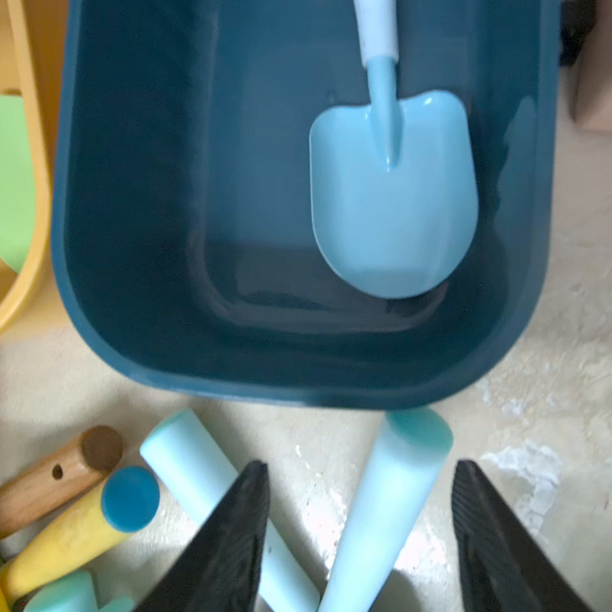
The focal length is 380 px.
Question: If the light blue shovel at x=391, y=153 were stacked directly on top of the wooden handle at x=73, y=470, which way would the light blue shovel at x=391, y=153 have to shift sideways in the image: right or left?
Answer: left

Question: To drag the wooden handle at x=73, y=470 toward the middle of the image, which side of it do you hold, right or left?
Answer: right

